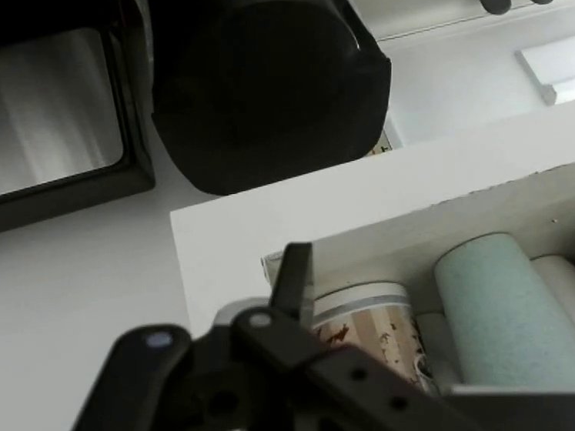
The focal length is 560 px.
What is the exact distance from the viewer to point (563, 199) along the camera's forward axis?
0.32m

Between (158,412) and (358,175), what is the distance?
0.21 m

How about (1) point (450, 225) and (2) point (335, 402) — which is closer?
(2) point (335, 402)

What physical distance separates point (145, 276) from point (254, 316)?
1.657 ft

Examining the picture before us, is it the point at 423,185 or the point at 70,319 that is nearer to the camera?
the point at 423,185

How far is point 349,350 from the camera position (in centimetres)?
9.7

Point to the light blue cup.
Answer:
[514, 309]

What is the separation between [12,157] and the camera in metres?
0.57

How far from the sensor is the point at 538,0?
2.322 ft

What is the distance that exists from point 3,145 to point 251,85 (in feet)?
0.87

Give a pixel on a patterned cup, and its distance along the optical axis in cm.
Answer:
(368, 325), 32.4 cm

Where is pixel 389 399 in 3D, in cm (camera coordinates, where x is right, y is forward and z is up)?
(1.5, 8.4, -2.8)

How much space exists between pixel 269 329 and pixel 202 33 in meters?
0.35

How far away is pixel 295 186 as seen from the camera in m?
0.29

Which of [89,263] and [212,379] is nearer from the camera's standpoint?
[212,379]

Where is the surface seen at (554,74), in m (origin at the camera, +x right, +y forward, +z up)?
(0.362, 0.724, 0.192)

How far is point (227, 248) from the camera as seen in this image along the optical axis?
0.903 ft

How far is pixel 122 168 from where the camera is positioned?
56.4cm

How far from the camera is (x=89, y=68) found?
600mm
